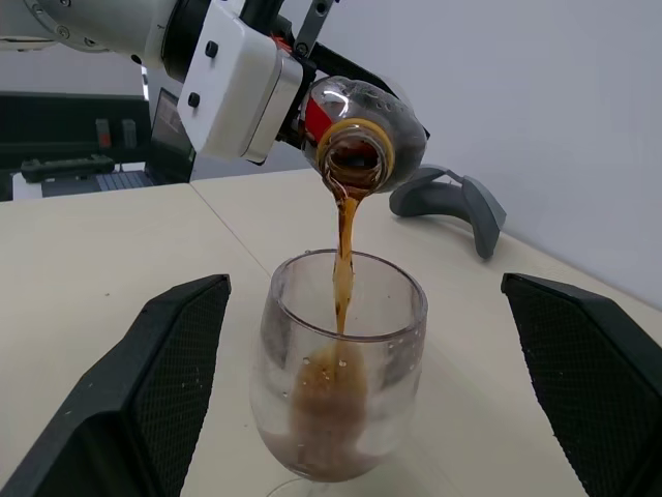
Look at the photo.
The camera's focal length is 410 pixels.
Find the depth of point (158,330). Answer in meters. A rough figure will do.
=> Looks like 0.07 meters.
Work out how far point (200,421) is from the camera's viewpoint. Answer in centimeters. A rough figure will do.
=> 8 centimeters.
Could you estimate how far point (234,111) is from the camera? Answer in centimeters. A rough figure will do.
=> About 14 centimeters from the camera.
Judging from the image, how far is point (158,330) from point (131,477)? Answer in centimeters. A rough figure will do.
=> It's about 2 centimeters.
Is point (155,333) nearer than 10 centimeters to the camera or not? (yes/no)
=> Yes
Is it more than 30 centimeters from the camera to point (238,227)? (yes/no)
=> Yes
